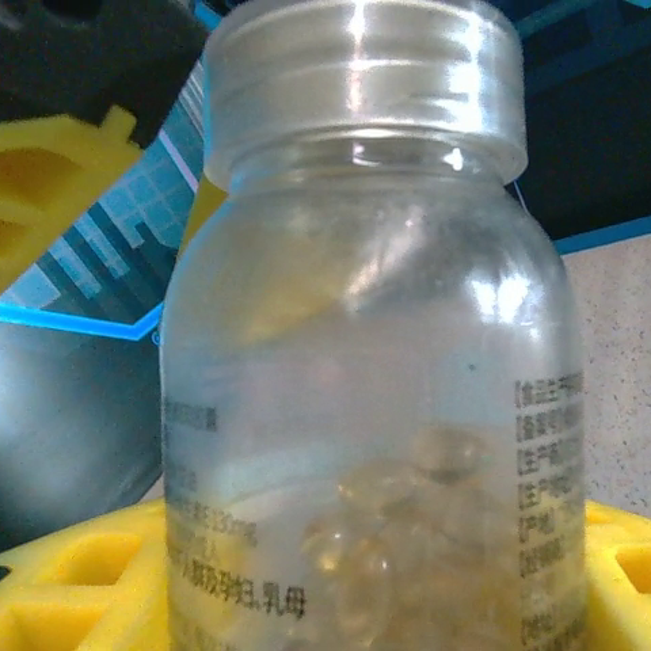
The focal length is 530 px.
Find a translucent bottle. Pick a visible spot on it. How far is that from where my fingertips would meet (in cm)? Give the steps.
Where the fingertips would meet: at (380, 518), depth ≈ 9.3 cm
Translucent bottle: at (368, 380), depth ≈ 5.1 cm
Forward = object depth - fingertip depth = 5.1 - 9.3 = -4.2 cm
Right of the fingertips ≈ -0.2 cm
Down from the fingertips ≈ -2.9 cm
Total distance = sqrt(forward^2 + right^2 + down^2) = sqrt((-4.2)^2 + (-0.2)^2 + (-2.9)^2) = 5.1 cm
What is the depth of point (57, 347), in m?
0.557
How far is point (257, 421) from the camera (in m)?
0.053
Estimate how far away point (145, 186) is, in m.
0.674
